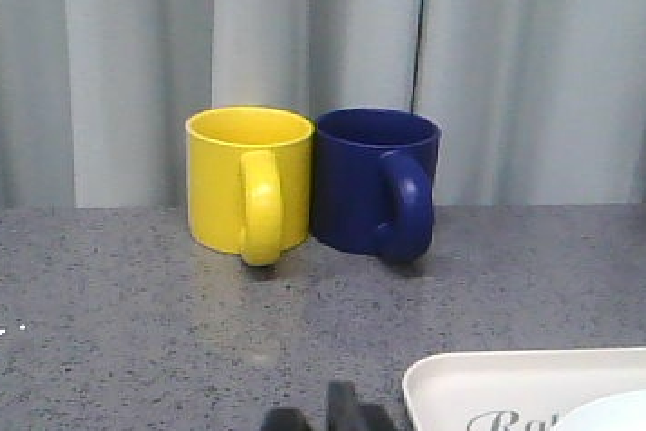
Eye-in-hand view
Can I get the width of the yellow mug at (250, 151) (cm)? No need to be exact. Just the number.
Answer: 8
